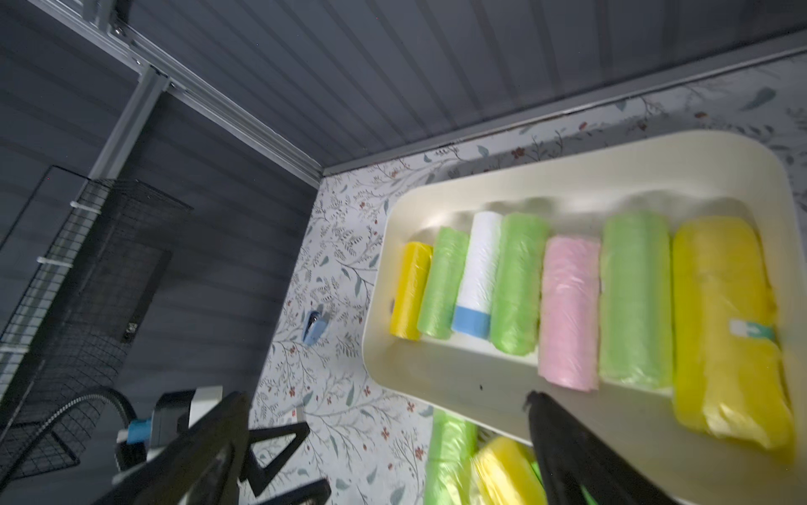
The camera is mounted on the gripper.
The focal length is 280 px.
If the yellow roll seen at (416, 267) and the pink roll seen at (570, 286) swapped places, would the yellow roll seen at (416, 267) end up farther left in the picture?

No

After the yellow roll seen at (416, 267) and the pink roll seen at (570, 286) trade places, the yellow roll seen at (416, 267) ends up on which side of where it started in the image, right or left?

Right

